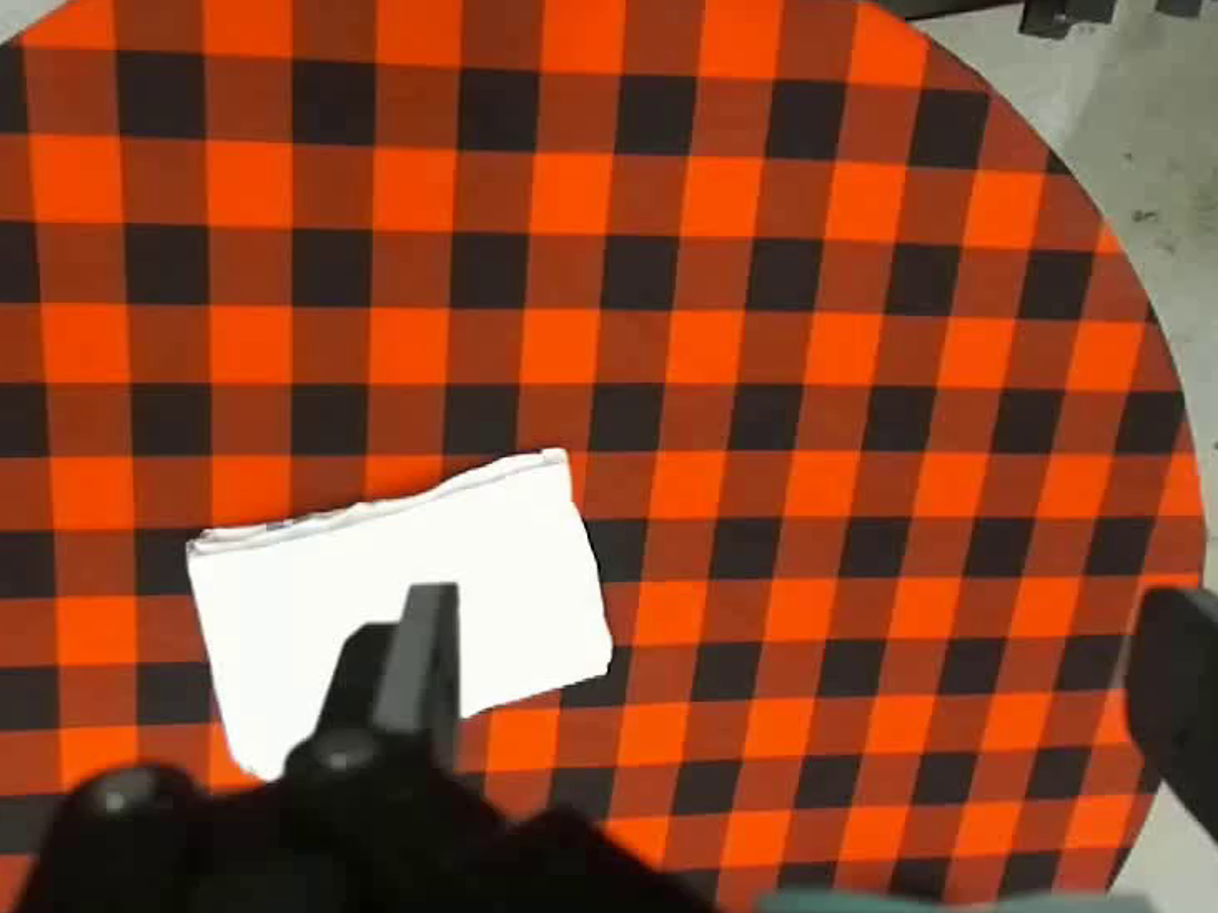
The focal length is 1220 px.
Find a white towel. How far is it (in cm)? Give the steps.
Location: (303, 577)
Opposite edges: (209, 662), (596, 567)
Apparent size = sqrt((596 - 209)^2 + (662 - 567)^2) = 398 px
Real size ≈ 22.1 cm
Depth = focal length * real size / apparent size = 1220 * 22.1 / 398 = 67.7 cm
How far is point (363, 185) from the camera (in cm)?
61.3
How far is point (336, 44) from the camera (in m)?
0.586
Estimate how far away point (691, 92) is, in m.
0.622
